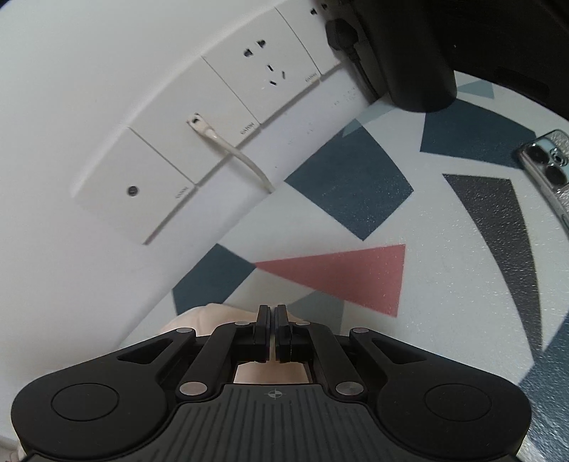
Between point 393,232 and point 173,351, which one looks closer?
point 173,351

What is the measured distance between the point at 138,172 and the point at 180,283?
0.17 meters

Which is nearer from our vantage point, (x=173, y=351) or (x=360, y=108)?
(x=173, y=351)

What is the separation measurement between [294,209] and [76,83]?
280 millimetres

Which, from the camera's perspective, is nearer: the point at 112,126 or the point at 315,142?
the point at 112,126

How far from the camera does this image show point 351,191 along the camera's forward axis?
28.2 cm

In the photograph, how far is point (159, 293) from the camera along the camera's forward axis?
35.5 centimetres

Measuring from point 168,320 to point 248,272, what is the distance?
13.6 centimetres

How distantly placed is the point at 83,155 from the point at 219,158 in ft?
0.49

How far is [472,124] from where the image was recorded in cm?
22.9

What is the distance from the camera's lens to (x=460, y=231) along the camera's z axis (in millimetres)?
191

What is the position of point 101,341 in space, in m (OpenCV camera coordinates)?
(-0.286, 0.156, 0.361)

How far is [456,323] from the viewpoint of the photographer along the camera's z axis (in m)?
0.16

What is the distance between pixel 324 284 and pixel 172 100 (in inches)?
9.10

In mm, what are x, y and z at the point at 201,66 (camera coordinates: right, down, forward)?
(-68, -174, 206)

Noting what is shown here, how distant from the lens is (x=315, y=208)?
297mm

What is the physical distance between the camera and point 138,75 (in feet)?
0.61

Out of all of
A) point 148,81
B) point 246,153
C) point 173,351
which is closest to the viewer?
point 173,351

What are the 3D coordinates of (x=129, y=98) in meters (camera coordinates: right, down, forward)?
(-0.136, -0.142, 0.198)

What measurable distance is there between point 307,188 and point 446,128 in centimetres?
19.4

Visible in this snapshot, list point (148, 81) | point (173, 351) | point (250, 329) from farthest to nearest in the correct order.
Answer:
point (148, 81) → point (250, 329) → point (173, 351)

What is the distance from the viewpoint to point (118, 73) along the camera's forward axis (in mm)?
176

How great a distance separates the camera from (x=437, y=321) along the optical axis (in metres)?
0.17
